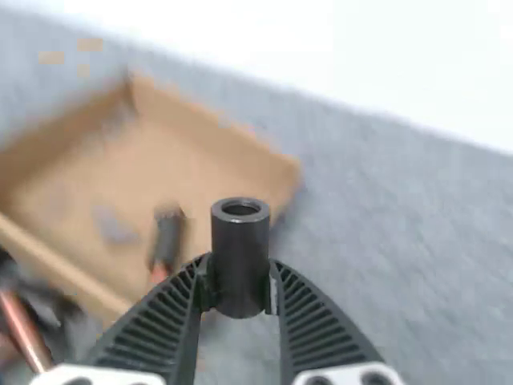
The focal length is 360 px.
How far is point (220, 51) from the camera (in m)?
0.450
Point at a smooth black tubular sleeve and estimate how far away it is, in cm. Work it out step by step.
Location: (240, 240)
Edge pixels: (210, 258), (268, 258)
Size in pixels = 268 - 210 = 58 px
Real size ~ 1.9 cm
Depth = focal length * real size / size in pixels = 360 * 1.9 / 58 = 11.8 cm
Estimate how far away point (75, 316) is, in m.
0.201
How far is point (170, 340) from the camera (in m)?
0.086
